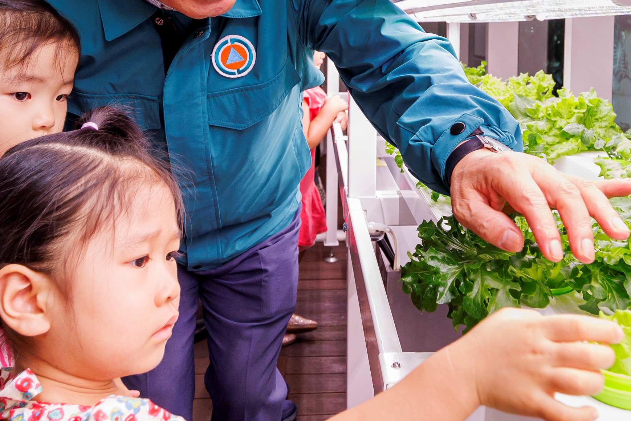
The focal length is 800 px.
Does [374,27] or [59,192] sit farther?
[374,27]

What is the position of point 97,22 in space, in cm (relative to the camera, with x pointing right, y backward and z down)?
(-48, -185, -42)

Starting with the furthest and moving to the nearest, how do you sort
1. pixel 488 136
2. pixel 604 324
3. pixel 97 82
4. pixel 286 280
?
pixel 286 280
pixel 97 82
pixel 488 136
pixel 604 324

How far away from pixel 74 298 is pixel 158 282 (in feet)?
0.35

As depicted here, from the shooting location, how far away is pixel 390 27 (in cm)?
164

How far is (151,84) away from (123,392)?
82 centimetres

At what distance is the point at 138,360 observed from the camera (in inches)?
46.0

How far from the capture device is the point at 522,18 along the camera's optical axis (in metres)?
3.03

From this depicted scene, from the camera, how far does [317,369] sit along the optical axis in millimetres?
4319

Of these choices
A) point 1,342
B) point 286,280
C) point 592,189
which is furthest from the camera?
point 286,280

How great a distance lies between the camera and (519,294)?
1346 millimetres

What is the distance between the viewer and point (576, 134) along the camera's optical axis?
273 cm

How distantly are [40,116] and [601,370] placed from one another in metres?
1.25

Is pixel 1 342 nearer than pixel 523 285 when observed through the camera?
No

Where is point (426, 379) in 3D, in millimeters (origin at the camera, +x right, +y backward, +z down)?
(112, -802, 167)

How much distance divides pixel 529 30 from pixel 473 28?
1561mm

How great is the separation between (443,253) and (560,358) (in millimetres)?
777

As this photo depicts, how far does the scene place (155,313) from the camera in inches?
46.1

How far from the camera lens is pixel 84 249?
3.80ft

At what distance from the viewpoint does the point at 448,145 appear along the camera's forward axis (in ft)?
4.36

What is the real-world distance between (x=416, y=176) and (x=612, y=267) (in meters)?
0.39

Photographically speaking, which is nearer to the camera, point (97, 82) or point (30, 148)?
point (30, 148)

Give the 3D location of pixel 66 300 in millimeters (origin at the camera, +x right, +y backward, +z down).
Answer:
(-330, -1163, 117)
